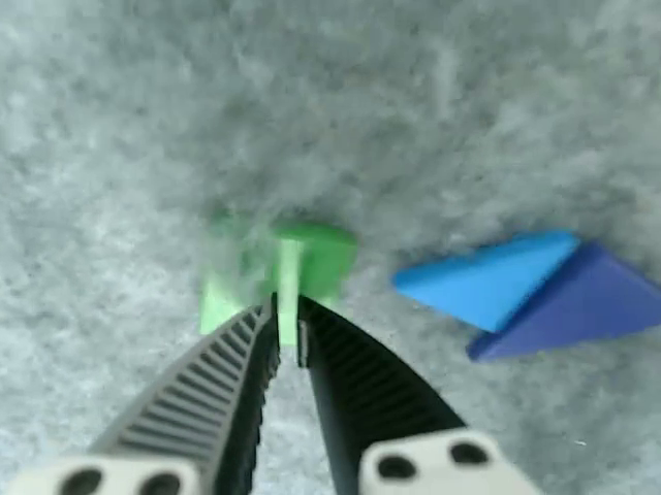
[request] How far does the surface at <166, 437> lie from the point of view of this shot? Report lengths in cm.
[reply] Roughly 7.9 centimetres
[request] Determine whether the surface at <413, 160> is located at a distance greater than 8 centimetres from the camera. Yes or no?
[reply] Yes
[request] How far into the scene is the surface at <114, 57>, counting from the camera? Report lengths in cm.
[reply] Roughly 9.3 centimetres
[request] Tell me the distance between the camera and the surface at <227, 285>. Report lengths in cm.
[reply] Roughly 12.1 centimetres
